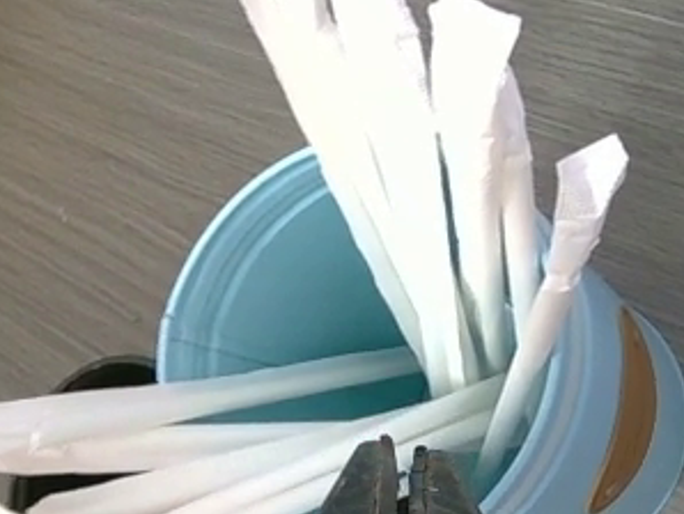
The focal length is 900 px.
Looking at the point at (306, 462) and the point at (122, 35), the camera sits closer to the point at (306, 462).
Looking at the point at (203, 276) and the point at (531, 356), the camera sits closer to the point at (531, 356).
Looking at the blue cup at (607, 432) and the point at (173, 76), the camera sits closer to the blue cup at (607, 432).
The range from the camera to the point at (200, 255) is 23.5 centimetres.
The point at (308, 237) lies at roughly 24.7 centimetres from the camera.
